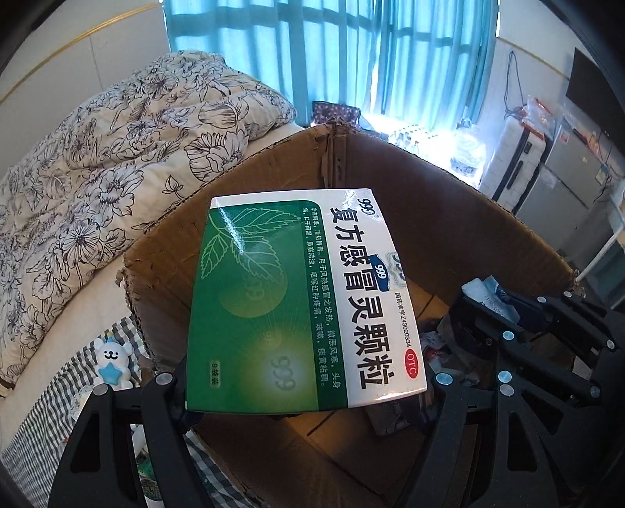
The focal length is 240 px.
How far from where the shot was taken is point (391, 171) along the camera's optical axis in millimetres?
192

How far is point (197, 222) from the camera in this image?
16.5cm

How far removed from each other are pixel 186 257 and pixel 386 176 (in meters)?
0.186

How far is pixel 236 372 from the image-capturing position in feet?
0.212

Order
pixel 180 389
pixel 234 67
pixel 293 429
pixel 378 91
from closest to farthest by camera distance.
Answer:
1. pixel 180 389
2. pixel 293 429
3. pixel 234 67
4. pixel 378 91

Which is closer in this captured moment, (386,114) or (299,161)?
(299,161)

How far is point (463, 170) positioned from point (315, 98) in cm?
116.4

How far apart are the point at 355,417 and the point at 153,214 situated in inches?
15.68

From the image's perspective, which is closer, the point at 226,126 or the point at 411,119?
the point at 226,126

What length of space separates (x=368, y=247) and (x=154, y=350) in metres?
0.112

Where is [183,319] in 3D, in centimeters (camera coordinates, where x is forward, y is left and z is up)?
(17.6, 9.7, -4.2)

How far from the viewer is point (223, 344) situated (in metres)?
0.069

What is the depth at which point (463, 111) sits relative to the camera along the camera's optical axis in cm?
118.4

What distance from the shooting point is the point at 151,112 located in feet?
1.210

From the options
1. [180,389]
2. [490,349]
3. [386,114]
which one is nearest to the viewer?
[180,389]

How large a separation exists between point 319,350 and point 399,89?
2.251 metres

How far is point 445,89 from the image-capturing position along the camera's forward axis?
119.0cm

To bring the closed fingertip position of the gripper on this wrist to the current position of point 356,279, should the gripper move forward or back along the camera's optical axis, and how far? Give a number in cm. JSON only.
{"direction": "back", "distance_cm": 5.1}

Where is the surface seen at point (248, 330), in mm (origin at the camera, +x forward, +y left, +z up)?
(71, 17, -19)

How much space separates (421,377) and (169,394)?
0.083 metres

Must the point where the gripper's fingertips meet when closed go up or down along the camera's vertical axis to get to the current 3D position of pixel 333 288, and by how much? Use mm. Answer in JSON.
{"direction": "up", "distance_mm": 28}

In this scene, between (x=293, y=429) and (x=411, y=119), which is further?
(x=411, y=119)

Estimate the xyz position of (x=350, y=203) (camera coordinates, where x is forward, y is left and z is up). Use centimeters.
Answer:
(9.9, -2.0, 2.8)

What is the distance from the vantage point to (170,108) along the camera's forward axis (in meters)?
0.374

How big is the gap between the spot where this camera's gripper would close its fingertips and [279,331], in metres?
0.062

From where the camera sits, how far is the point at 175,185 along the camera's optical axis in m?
0.332

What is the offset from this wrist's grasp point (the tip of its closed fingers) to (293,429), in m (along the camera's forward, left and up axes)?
(0.061, 0.008, -0.118)
